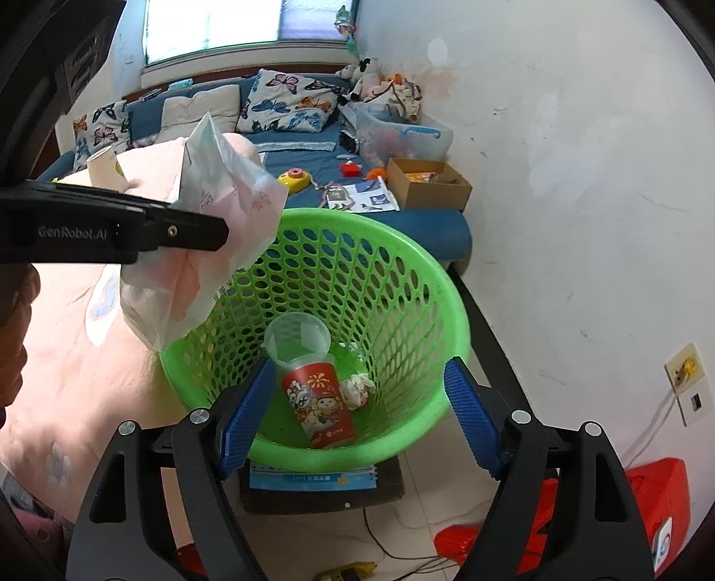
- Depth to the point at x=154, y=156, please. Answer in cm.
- 41.9 centimetres
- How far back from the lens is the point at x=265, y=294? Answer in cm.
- 35.5 centimetres
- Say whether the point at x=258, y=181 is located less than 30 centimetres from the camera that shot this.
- yes
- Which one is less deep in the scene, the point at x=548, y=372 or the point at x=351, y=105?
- the point at x=548, y=372
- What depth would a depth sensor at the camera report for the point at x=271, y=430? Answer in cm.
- 31.5 centimetres
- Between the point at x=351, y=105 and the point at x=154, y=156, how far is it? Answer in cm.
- 140.9 centimetres
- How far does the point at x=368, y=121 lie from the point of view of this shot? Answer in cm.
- 95.3 centimetres
